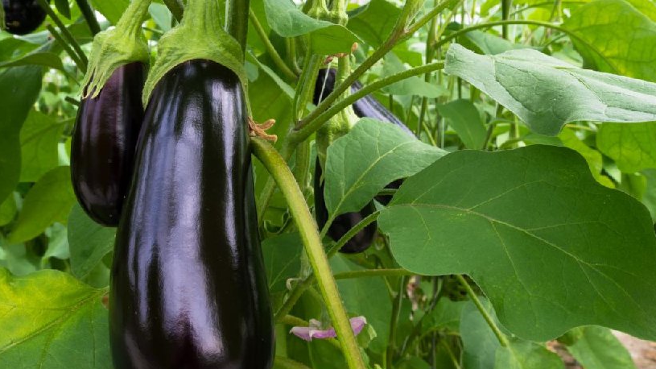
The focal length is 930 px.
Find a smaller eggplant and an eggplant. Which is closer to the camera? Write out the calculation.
Smaller eggplant: pixel (108, 144), depth ≈ 60.3 cm
Eggplant: pixel (191, 264), depth ≈ 49.3 cm
Compare the depths: 49.3 < 60.3
Answer: eggplant
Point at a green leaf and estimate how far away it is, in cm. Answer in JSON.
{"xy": [536, 242], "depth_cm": 56.1}
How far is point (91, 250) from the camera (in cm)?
75.9
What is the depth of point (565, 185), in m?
0.566
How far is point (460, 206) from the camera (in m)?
0.584
